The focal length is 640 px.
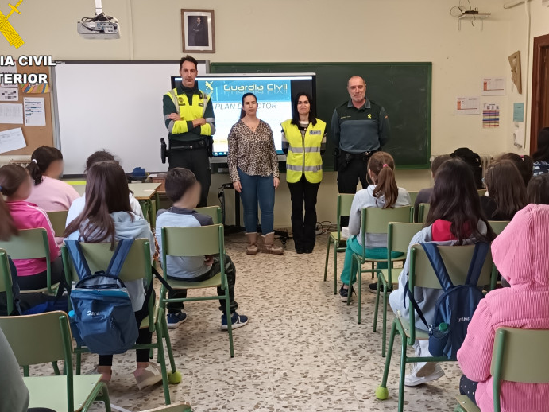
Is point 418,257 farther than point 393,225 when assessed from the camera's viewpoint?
No

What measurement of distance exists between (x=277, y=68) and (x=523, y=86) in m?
2.70

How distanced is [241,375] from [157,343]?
528 mm

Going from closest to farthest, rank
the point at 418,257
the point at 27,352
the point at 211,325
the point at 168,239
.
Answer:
the point at 27,352, the point at 418,257, the point at 168,239, the point at 211,325

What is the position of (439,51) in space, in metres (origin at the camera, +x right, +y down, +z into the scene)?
(1.86, -1.74, 7.11)

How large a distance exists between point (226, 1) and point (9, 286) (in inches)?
193

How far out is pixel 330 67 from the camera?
703cm

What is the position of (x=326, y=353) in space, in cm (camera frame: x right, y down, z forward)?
(29, 81, 350)

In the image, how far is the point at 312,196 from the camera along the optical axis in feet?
20.6

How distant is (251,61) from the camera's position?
6.97m

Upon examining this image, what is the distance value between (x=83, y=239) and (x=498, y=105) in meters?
5.67

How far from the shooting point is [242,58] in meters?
6.98

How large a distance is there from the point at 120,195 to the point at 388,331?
5.80ft

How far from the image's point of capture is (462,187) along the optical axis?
2702 mm

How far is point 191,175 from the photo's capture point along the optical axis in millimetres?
3562

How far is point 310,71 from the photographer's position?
7017mm

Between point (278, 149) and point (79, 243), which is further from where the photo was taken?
point (278, 149)

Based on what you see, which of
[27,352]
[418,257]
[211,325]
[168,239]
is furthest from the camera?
[211,325]

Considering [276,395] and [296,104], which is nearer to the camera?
[276,395]

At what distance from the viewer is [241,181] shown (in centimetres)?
625

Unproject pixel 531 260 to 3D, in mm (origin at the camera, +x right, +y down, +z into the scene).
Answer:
(715, 152, 1738)

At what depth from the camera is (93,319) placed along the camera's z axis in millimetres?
2641

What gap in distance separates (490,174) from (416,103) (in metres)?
4.00
